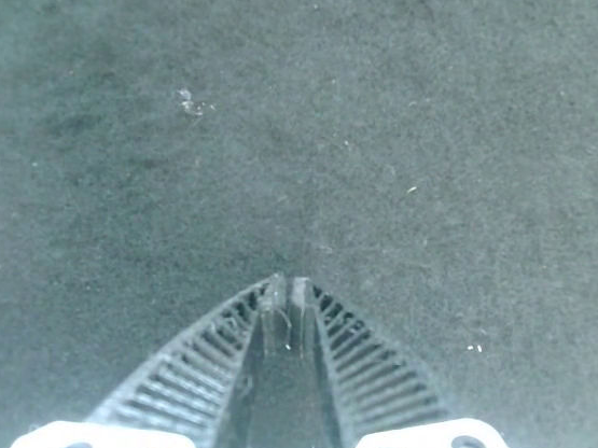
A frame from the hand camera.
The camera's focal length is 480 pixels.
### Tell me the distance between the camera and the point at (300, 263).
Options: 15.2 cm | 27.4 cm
15.2 cm

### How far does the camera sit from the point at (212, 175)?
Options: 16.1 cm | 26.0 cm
16.1 cm

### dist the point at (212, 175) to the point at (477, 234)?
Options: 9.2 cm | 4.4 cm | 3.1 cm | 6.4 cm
9.2 cm

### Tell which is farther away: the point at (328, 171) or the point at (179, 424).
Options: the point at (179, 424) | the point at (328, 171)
the point at (328, 171)

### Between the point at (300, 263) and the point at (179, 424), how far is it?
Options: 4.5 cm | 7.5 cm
7.5 cm

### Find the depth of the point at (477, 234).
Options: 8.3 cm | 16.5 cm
16.5 cm

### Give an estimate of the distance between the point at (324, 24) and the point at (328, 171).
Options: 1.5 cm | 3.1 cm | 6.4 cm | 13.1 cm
6.4 cm

